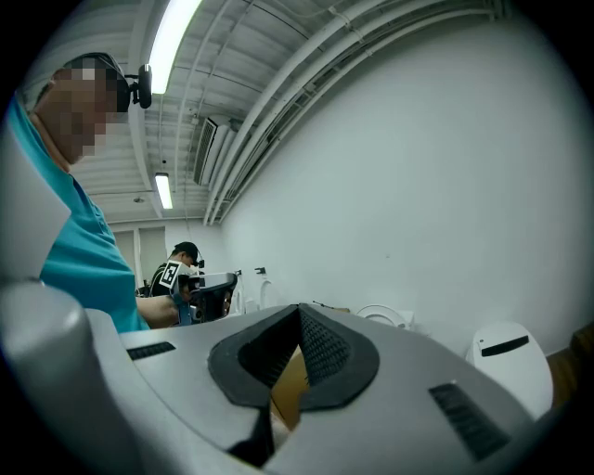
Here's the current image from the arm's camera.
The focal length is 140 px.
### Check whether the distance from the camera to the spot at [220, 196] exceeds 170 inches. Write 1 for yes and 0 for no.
0

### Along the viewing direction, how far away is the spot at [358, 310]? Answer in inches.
39.9 inches

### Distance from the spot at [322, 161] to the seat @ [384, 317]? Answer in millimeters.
1291 millimeters

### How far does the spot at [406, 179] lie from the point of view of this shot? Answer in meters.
0.720 meters

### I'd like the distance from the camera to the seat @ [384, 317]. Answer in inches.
25.5 inches

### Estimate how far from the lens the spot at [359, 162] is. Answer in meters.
0.939 meters

